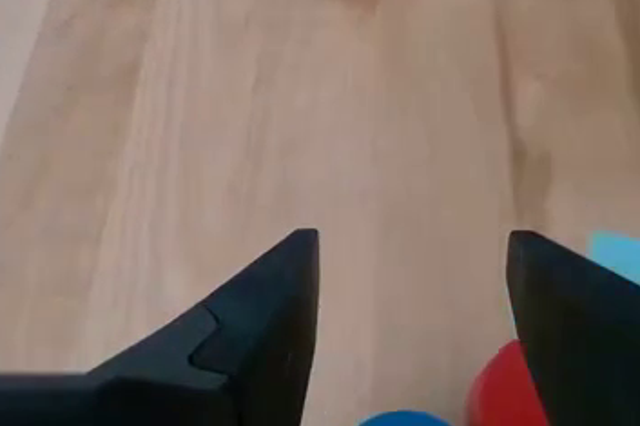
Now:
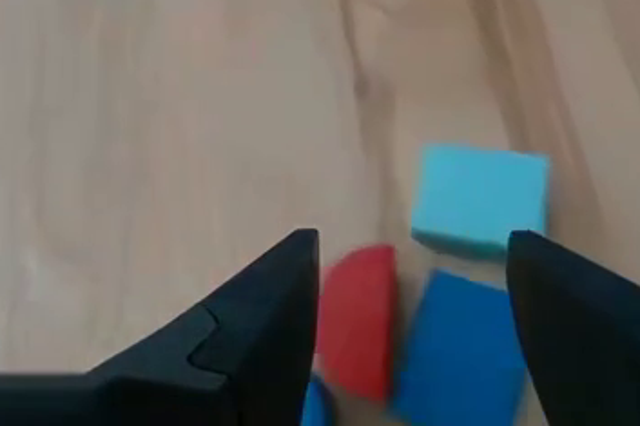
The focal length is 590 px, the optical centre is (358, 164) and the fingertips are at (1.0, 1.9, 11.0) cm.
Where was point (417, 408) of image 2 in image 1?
out of view
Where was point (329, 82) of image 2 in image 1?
[483, 145]
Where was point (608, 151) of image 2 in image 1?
out of view
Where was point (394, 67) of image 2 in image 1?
[551, 140]
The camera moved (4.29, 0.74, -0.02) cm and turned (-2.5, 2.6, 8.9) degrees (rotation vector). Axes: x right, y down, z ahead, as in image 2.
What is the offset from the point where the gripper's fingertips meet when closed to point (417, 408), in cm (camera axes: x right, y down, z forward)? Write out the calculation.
In image 1: out of view, so can't triangulate
Depth by eye ≈ 14.2 cm
Right of the camera = (x − centre x) × depth ÷ focal length = (417 − 358) × 14.2 ÷ 590 = 1.4 cm
Down from the camera = (y − centre y) × depth ÷ focal length = (408 − 164) × 14.2 ÷ 590 = 5.9 cm
From the fingertips = (right, down, depth) − fingertips = (1.4, 5.9, 14.2) − (1.0, 1.9, 11.0) = (0.4, 4.0, 3.2) cm
Would the fingertips close on that exact spot? no
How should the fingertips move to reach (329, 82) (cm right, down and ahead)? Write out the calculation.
In image 1: (483, 145)
Lens distortion: small
Corrected for the turn = (483, 145) rotated by (2.5, -2.6, -8.9) degrees = (449, 103)
Shift in x = 449 − 329 = 120 px
Pixels from centre = 449 − 358 = 91 px
Depth = (focal length × move right − pixels from centre × move ahead) ÷ shift = (590 × 4.29 − 91 × (-0.02)) ÷ 120 = (2531.1 − (-1.82)) ÷ 120 = 2532.92 ÷ 120 = 21.1 cm
Right of the camera = (x − centre x) × depth ÷ focal length = (329 − 358) × 21.1 ÷ 590 = -1.0 cm
Down from the camera = (y − centre y) × depth ÷ focal length = (82 − 164) × 21.1 ÷ 590 = -2.9 cm
From the fingertips = (right, down, depth) − fingertips = (-1.0, -2.9, 21.1) − (1.0, 1.9, 11.0) = (-2.0, -4.8, 10.1) cm
Would the fingertips close on that exact spot? no
